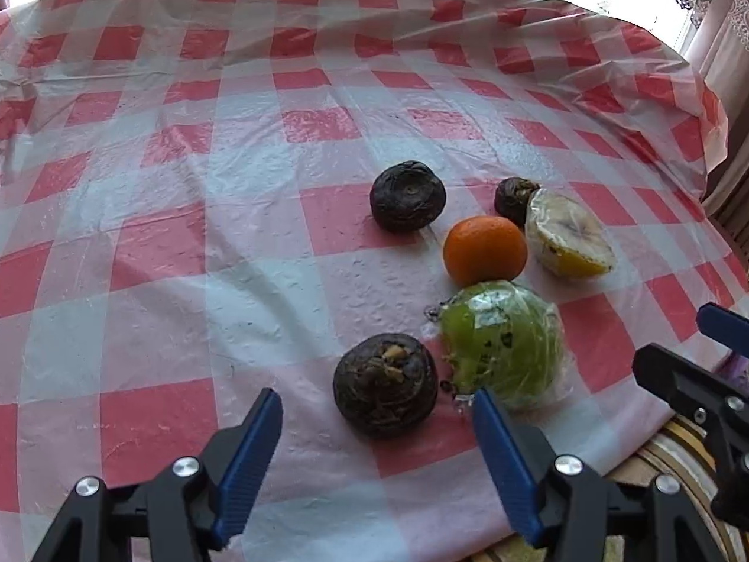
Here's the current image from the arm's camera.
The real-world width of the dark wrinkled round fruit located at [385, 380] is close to 4.0 centimetres.
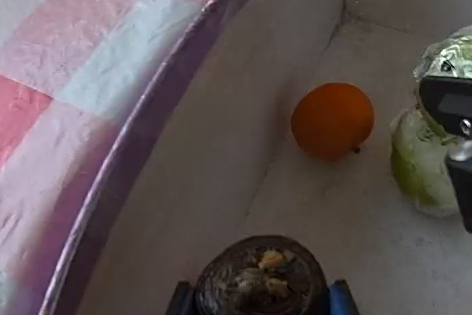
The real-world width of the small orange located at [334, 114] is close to 4.4 centimetres.
